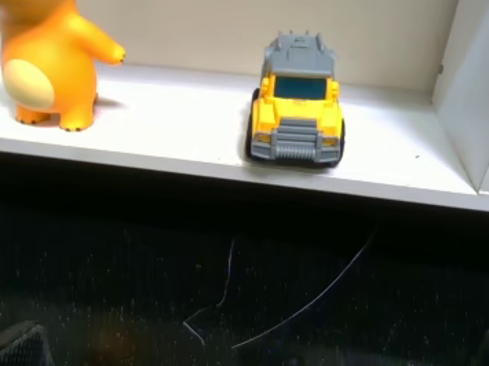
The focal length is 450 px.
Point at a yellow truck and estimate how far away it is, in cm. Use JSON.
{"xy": [295, 131], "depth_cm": 26.8}
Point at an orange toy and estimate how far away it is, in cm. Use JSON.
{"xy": [54, 41], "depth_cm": 30.0}
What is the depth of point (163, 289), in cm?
33.4
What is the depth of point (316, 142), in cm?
27.1
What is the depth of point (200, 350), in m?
0.289
